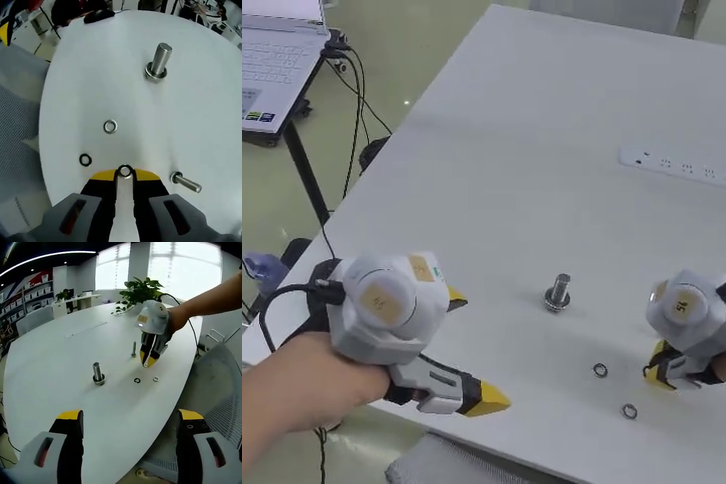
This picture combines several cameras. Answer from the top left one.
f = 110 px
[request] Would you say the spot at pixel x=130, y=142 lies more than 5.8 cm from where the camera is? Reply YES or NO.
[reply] YES
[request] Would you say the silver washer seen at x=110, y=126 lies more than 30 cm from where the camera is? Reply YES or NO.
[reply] NO
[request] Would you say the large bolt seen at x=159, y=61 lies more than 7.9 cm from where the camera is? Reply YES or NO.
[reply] YES
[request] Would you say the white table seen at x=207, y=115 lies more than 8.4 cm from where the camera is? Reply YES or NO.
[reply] YES
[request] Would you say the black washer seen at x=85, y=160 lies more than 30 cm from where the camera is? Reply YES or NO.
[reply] NO
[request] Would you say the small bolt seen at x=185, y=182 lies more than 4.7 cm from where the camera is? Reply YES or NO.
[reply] YES
